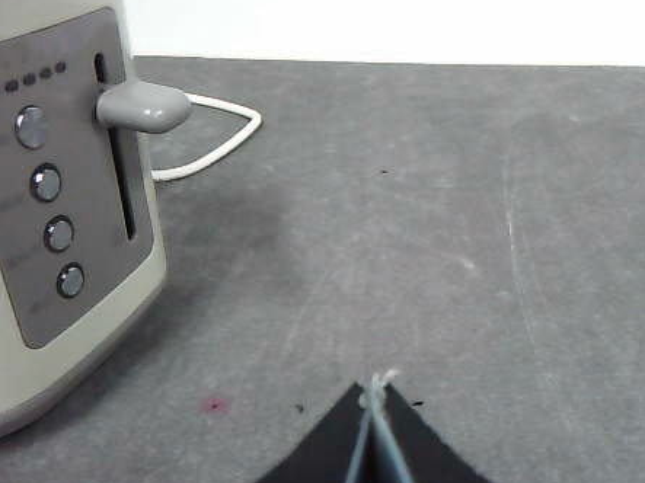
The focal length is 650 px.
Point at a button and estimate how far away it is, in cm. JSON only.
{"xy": [32, 128], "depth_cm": 22.1}
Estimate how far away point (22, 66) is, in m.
0.212
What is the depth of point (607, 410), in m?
0.296
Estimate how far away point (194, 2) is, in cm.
69.2
